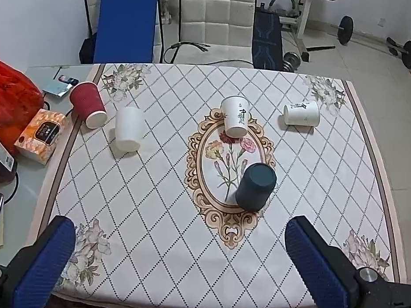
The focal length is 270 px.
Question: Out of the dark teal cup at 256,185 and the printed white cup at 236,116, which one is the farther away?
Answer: Looks like the printed white cup.

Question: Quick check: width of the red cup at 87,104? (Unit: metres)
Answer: The red cup at 87,104: about 0.082 m.

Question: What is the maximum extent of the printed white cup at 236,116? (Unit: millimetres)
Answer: Maybe 104 mm.

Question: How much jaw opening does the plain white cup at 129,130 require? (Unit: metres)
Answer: Maybe 0.076 m.

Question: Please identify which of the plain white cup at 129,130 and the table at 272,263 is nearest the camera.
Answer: The table, I think.

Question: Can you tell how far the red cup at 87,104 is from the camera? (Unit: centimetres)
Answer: The red cup at 87,104 sits about 65.9 cm away.

